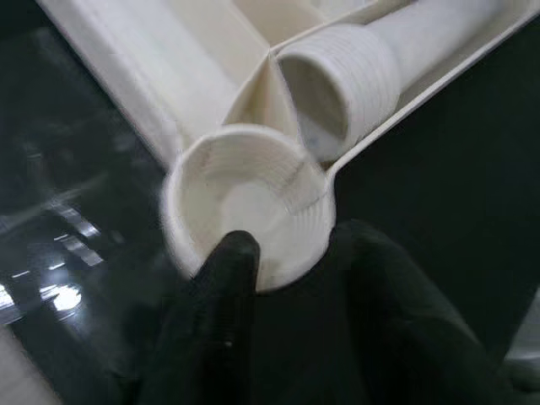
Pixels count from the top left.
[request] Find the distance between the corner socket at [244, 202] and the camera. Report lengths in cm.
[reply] Approximately 14.7 cm.
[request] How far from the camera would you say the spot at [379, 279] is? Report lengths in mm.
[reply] Looks like 70 mm.
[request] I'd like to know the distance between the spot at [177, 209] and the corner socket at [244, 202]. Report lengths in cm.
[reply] About 3.4 cm.
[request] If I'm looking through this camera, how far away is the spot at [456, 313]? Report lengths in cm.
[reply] That's 6.4 cm.
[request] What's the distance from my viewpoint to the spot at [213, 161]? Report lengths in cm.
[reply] Roughly 13.6 cm.
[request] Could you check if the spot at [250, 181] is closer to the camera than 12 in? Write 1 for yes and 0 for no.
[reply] 1
